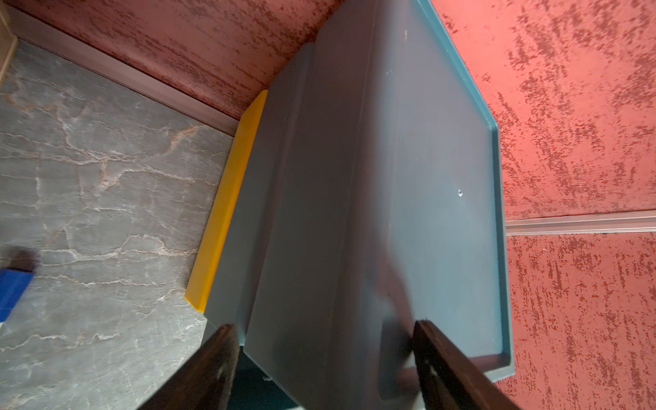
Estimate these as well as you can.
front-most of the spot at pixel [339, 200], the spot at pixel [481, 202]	the spot at pixel [339, 200]
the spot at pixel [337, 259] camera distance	0.088 metres
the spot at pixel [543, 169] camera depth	0.344 metres
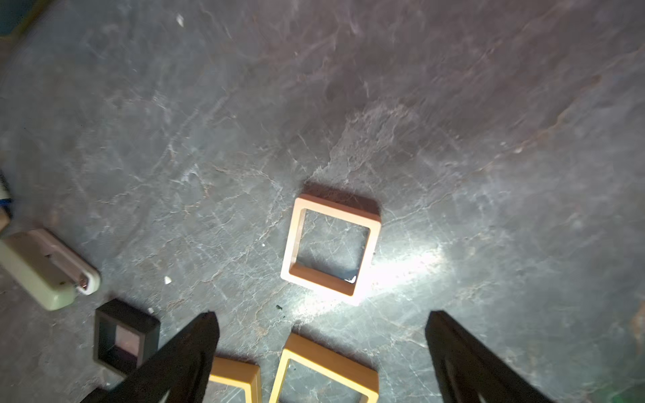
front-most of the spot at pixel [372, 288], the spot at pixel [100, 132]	the spot at pixel [372, 288]
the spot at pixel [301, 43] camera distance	0.182 metres
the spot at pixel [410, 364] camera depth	0.202 metres
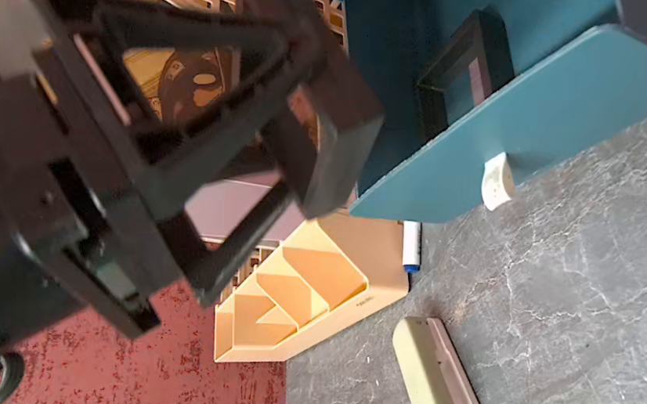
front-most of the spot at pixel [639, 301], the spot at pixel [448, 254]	the spot at pixel [639, 301]
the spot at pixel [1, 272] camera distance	0.174 metres
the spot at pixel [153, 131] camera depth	0.161 metres
